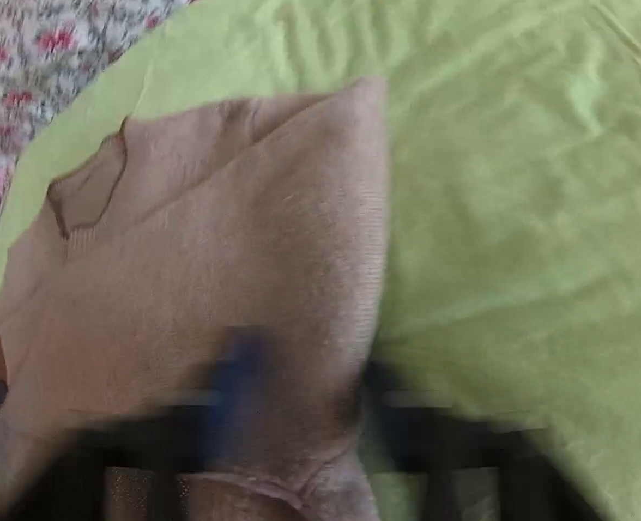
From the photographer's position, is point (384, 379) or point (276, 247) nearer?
point (384, 379)

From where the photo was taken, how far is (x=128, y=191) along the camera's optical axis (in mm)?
202

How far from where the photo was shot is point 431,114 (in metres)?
0.14

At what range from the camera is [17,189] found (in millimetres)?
351

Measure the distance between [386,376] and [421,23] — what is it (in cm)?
18.6

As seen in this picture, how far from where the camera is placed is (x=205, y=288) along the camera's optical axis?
0.14 metres

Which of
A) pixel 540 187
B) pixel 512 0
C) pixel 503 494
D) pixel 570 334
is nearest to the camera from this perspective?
pixel 503 494

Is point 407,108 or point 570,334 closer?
point 570,334

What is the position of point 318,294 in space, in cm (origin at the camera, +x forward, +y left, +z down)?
(11.8, 0.1, 1.2)

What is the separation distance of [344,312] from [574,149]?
0.374ft

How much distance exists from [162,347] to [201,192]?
0.08 m

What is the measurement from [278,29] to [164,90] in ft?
0.36

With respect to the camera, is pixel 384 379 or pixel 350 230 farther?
pixel 350 230

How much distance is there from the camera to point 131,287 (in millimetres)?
164

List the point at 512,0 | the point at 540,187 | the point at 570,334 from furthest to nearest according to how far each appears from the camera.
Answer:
1. the point at 512,0
2. the point at 540,187
3. the point at 570,334

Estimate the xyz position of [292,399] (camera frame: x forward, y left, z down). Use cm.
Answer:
(10.7, 0.9, 4.7)

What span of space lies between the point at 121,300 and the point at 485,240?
0.18 m

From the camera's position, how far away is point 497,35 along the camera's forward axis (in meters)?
0.13

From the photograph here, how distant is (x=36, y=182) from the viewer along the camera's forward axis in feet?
1.06

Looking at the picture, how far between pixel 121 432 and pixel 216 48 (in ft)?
0.89

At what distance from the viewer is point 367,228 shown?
12.1 centimetres

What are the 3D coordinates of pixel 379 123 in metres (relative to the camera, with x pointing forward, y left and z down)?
(0.139, -0.027, -0.060)

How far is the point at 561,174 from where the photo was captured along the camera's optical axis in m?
0.10
